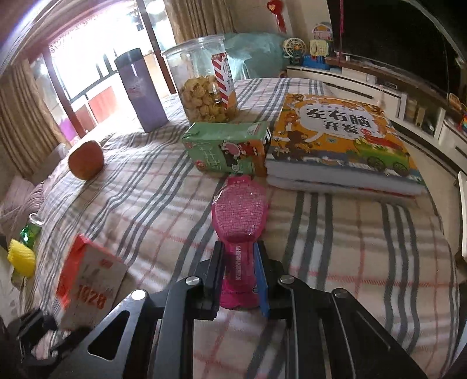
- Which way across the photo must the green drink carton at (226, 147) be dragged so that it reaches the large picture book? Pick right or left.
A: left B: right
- B: right
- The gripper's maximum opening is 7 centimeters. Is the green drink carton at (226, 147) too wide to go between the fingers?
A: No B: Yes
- A: No
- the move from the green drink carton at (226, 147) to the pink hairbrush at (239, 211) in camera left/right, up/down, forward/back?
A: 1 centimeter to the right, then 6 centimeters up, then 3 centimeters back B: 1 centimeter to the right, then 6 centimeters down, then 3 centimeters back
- B: 1 centimeter to the right, then 6 centimeters down, then 3 centimeters back
